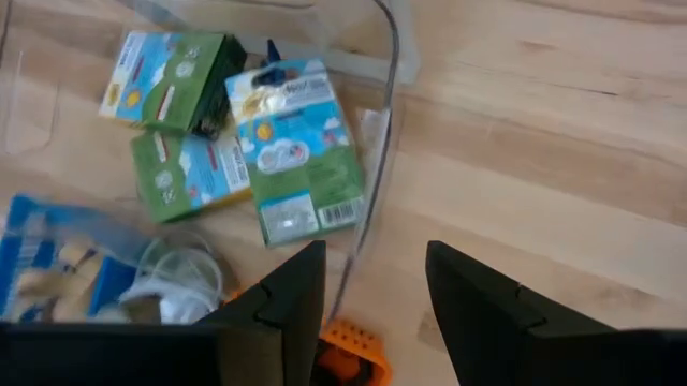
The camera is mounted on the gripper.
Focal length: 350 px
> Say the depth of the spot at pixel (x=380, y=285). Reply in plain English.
The spot at pixel (x=380, y=285) has a depth from the camera of 0.263 metres.
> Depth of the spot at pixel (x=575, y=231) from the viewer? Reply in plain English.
The estimated depth of the spot at pixel (x=575, y=231) from the camera is 0.226 metres.
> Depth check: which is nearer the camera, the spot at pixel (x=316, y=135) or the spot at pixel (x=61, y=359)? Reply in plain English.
When the spot at pixel (x=316, y=135) and the spot at pixel (x=61, y=359) are compared by distance to the camera, the closer is the spot at pixel (x=61, y=359).
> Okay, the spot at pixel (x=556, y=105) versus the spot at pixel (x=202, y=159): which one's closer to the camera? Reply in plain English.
Between the spot at pixel (x=202, y=159) and the spot at pixel (x=556, y=105), the nearer to the camera turns out to be the spot at pixel (x=556, y=105).
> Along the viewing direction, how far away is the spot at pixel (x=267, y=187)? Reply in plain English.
From the lens, the spot at pixel (x=267, y=187) is about 0.233 metres away.
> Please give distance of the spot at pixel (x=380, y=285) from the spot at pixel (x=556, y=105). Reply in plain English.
As the crow flies, the spot at pixel (x=380, y=285) to the spot at pixel (x=556, y=105) is 0.174 metres.
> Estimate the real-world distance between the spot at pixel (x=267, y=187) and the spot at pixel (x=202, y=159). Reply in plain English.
Going straight from the spot at pixel (x=267, y=187) to the spot at pixel (x=202, y=159) covers 0.071 metres.
